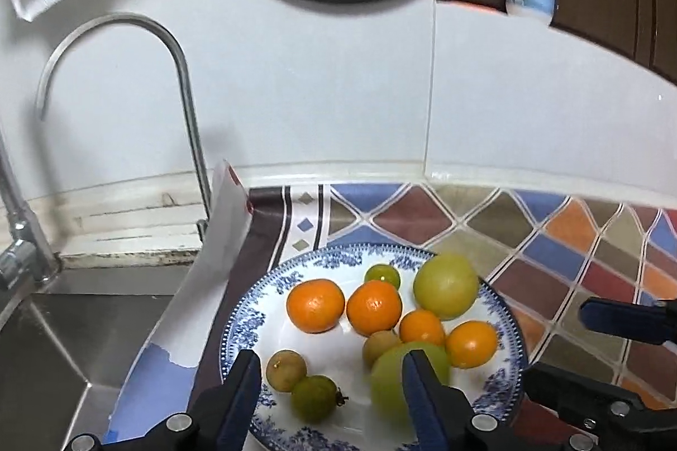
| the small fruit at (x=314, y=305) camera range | 23.7 cm |
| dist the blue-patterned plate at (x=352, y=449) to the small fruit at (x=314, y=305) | 10.1 cm |
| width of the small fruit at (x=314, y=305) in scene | 4.1 cm |
